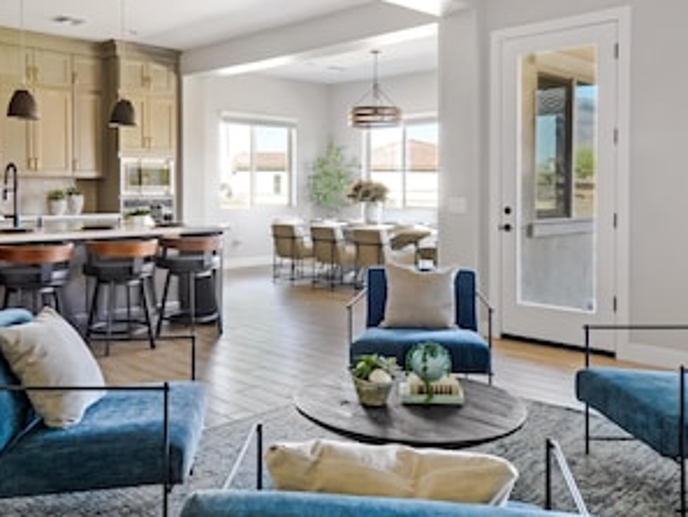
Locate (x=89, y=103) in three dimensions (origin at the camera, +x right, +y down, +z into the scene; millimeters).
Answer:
(-3137, -1913, 8744)

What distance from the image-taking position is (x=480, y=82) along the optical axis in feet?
19.4

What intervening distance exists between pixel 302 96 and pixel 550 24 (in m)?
6.74

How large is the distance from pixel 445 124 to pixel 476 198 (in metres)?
0.70

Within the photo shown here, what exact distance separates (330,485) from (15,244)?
4618mm

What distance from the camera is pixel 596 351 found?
5463 millimetres

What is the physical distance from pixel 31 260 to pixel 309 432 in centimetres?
264

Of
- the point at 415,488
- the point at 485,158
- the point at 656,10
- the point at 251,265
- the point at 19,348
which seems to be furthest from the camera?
the point at 251,265

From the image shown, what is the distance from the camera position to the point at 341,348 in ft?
18.5

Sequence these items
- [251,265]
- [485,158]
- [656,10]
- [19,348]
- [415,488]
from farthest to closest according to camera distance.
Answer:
[251,265] → [485,158] → [656,10] → [19,348] → [415,488]

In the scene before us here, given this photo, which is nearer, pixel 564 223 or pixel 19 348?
pixel 19 348

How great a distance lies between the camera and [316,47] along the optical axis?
24.5ft

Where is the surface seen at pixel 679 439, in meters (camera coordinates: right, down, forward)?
(1.22, 0.66, 2.70)

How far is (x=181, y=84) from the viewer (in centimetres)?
928

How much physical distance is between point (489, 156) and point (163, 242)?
2.81 m

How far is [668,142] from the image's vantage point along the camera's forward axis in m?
5.02

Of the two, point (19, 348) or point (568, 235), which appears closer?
point (19, 348)

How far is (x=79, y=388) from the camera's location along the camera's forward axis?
7.67 feet

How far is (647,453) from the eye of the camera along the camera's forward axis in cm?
342

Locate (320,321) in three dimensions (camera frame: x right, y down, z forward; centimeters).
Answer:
(-23, 59, 685)

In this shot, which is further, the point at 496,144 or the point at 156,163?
the point at 156,163

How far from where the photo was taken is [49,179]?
28.5ft

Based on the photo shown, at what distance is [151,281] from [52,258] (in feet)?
3.51
